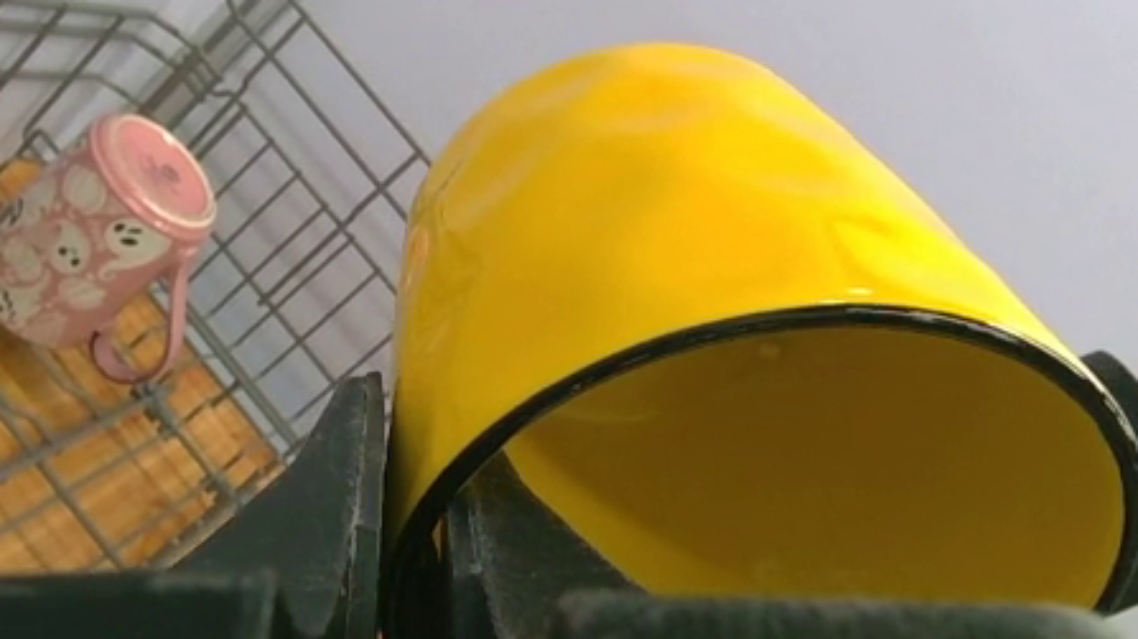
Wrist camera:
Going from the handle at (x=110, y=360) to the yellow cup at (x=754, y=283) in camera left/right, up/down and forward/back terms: 22 cm to the right, 4 cm up and 48 cm back.
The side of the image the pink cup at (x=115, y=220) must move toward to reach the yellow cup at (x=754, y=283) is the right.
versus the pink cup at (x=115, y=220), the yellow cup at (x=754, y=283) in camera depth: closer
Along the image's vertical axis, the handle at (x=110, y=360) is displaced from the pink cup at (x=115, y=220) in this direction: down.
